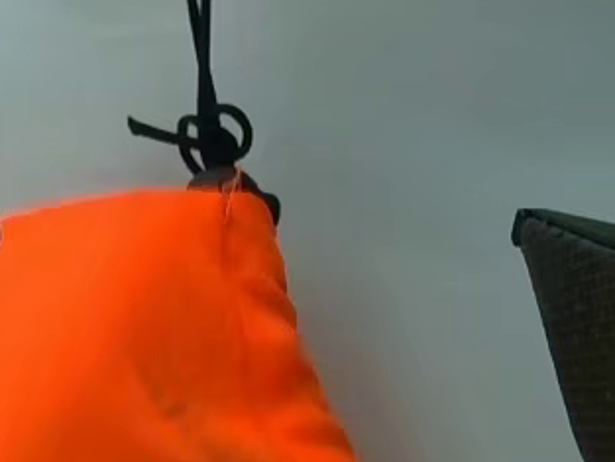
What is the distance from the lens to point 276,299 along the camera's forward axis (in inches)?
5.94

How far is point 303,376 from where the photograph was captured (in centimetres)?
14.5

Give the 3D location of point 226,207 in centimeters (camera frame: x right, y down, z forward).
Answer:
(-1.6, -0.5, 15.7)

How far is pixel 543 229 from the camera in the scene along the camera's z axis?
0.333ft

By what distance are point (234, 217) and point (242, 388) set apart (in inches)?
1.37

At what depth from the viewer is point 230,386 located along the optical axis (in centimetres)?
14.0

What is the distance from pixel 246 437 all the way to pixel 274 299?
0.091ft

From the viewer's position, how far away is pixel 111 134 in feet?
0.67

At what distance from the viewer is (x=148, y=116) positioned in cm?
20.8

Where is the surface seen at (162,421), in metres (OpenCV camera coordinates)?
(-0.025, 0.033, 0.133)

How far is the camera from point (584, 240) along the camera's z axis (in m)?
0.09

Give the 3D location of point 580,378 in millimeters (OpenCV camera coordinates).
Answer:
(31, 17, 97)

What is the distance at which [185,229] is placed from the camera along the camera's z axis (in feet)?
0.50

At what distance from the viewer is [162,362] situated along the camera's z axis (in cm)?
13.9

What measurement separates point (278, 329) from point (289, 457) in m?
0.02
